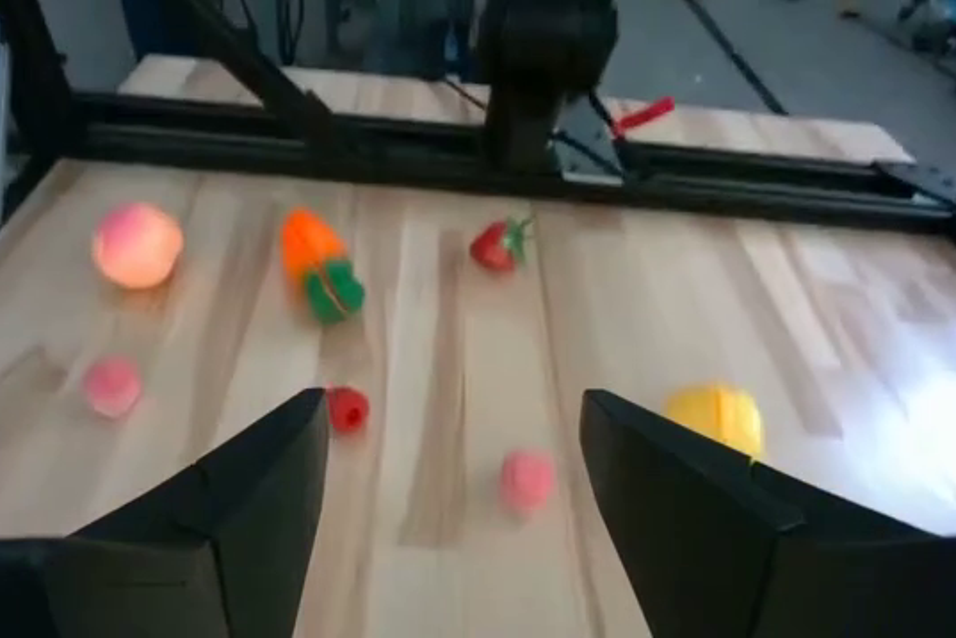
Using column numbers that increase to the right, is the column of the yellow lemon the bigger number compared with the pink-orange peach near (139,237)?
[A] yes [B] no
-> A
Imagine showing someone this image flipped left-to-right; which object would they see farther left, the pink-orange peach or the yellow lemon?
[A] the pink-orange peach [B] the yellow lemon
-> B
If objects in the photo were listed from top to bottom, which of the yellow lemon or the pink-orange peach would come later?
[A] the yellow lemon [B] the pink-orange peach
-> A
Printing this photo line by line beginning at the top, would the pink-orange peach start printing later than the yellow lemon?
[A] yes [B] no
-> B
